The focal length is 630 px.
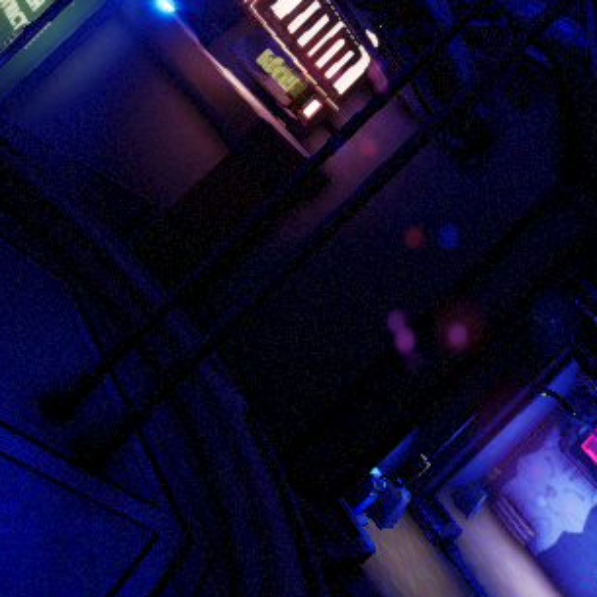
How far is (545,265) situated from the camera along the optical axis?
14.5 metres

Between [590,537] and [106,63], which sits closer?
[106,63]

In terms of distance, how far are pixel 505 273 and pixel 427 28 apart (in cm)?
604

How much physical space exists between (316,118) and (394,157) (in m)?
13.7

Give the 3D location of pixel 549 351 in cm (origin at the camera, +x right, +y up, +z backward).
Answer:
(834, -169, -2038)

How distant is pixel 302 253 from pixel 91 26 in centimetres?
1750

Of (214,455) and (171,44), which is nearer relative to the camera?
(214,455)

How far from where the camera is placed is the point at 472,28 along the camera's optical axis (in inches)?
419

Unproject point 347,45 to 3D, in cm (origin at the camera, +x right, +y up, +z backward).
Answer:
(114, 591, -1384)

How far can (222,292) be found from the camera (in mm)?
16911

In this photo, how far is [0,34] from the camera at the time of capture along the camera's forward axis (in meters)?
18.8

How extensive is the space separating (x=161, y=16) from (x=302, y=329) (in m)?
8.89

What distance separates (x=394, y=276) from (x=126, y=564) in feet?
42.1

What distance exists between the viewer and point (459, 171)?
14.4m

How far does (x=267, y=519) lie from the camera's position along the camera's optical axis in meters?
2.62

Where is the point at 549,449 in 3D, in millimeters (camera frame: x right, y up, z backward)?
(12552, -7298, -31404)

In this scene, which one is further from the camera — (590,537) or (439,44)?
(590,537)

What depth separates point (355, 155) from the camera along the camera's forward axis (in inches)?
630

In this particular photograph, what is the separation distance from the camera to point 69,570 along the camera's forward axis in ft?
6.39

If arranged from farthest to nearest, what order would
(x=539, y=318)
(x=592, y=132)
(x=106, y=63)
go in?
(x=539, y=318), (x=106, y=63), (x=592, y=132)

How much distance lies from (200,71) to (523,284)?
9.26 meters

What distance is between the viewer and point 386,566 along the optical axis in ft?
56.4

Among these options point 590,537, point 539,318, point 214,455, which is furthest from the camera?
point 590,537
